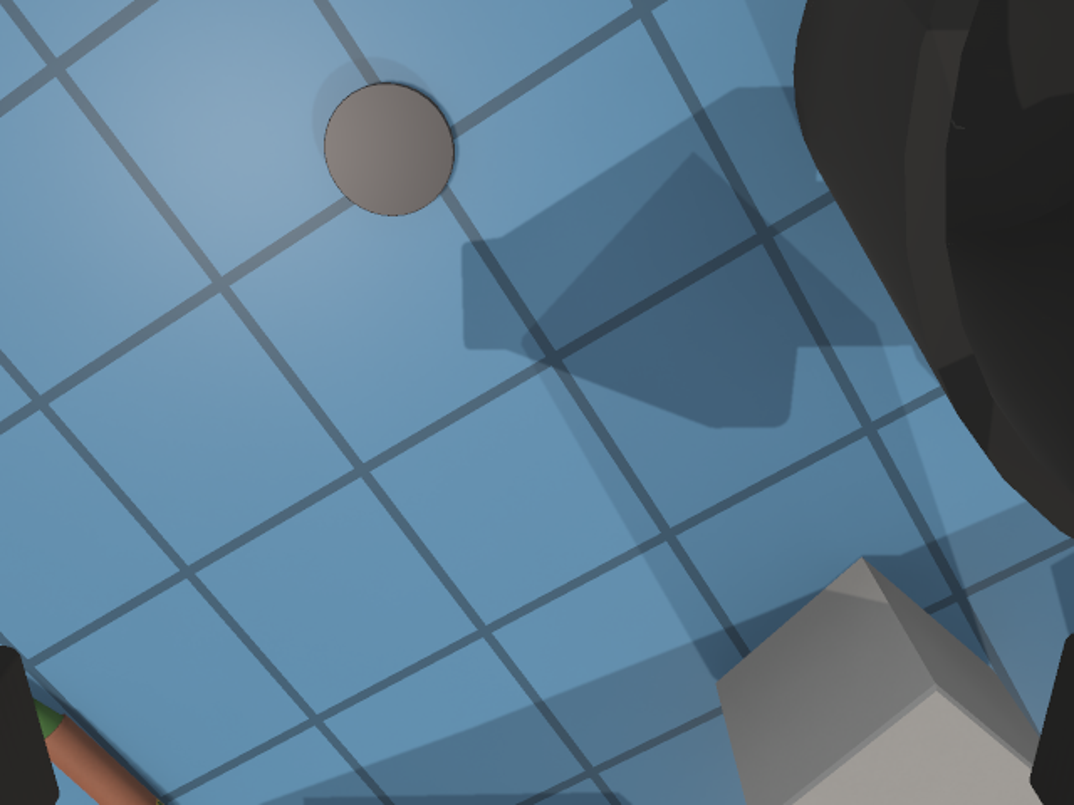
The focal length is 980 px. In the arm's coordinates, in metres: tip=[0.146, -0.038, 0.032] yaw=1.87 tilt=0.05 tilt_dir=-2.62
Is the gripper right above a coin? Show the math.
Coin: at (390, 148)
Going straight down, the gripper lands at: (543, 338)
Error right in the image: about -0.024 m
Error up in the image: about 0.034 m
Image right, in the arm's axes = (cos(yaw), sin(yaw)) = (cos(1.87), sin(1.87)) = (-0.295, 0.956)
Image up, in the arm's axes = (-sin(yaw), cos(yaw)) = (-0.956, -0.295)
Move = error right * image right + error up * image up = -0.024 * (-0.295, 0.956) + 0.034 * (-0.956, -0.295) = (-0.025, -0.033) m
Goal = tip + move = (0.146, -0.038) + (-0.025, -0.033) = (0.121, -0.071) m
Length of the move = sqrt((-0.025)^2 + (-0.033)^2) = 0.041 m
Lined up (within 0.02 m)? 0.041 >= 0.02, so no
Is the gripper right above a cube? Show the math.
Cube: at (873, 708)
Going straight down, the gripper lands at: (543, 338)
Error right in the image: about 0.053 m
Error up in the image: about -0.052 m
Image right, in the arm's axes = (cos(yaw), sin(yaw)) = (cos(1.87), sin(1.87)) = (-0.295, 0.956)
Image up, in the arm's axes = (-sin(yaw), cos(yaw)) = (-0.956, -0.295)
Move = error right * image right + error up * image up = 0.053 * (-0.295, 0.956) + (-0.052) * (-0.956, -0.295) = (0.034, 0.066) m
Goal = tip + move = (0.146, -0.038) + (0.034, 0.066) = (0.180, 0.028) m
Length of the move = sqrt(0.034^2 + 0.066^2) = 0.074 m
Lined up (within 0.02 m)? 0.074 >= 0.02, so no
